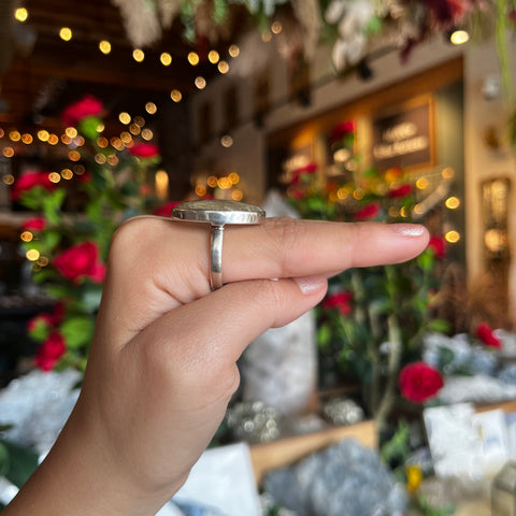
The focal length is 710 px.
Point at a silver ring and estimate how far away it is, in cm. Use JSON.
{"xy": [217, 226], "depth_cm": 20.7}
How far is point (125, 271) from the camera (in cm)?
21.1
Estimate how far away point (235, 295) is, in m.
0.204
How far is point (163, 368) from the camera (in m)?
0.198
